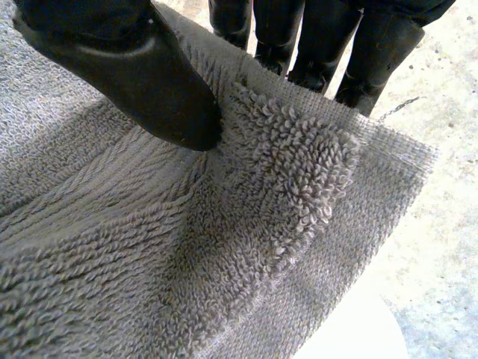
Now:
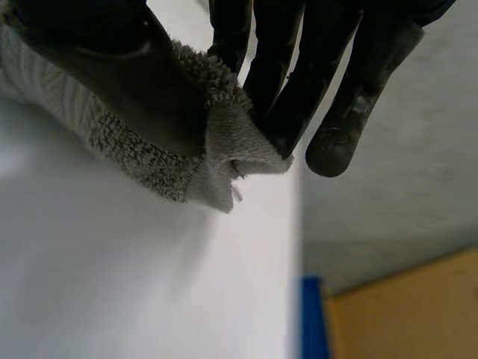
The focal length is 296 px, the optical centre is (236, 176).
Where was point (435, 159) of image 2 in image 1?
out of view
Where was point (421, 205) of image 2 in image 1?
out of view
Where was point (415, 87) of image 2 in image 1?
out of view
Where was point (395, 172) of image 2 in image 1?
out of view
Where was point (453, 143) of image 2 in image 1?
out of view
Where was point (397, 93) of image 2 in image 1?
out of view
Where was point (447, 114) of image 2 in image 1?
out of view
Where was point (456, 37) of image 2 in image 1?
out of view
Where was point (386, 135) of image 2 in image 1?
out of view
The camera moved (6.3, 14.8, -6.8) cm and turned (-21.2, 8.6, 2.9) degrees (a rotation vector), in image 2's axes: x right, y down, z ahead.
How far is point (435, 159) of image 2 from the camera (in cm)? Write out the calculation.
In image 1: out of view, so can't triangulate
Depth ≈ 91.2 cm
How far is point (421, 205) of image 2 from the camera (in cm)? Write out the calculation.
In image 1: out of view, so can't triangulate
Depth ≈ 104.0 cm
